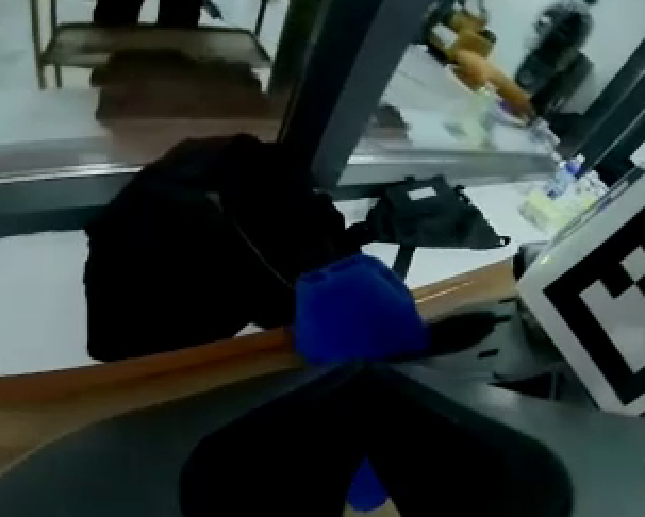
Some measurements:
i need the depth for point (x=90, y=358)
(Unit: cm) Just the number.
38.3
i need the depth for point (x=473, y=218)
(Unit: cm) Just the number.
75.6
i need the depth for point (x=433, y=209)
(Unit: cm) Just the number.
70.7
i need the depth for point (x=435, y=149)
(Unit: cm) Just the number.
93.3
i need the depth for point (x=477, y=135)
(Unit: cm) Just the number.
115.6
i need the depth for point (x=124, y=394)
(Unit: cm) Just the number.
16.1
